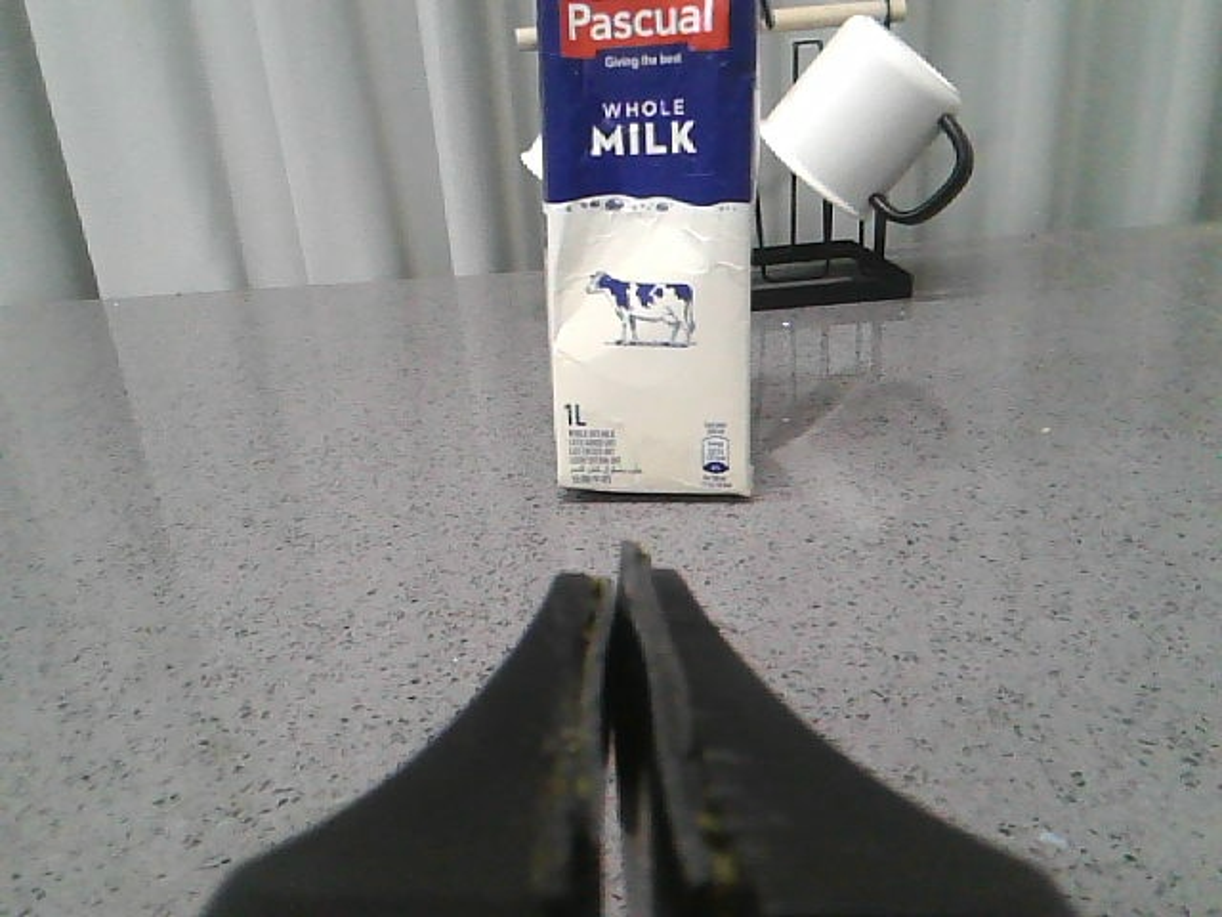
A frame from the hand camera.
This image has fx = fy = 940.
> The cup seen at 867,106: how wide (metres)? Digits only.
0.114
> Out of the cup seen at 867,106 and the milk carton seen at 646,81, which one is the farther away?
cup
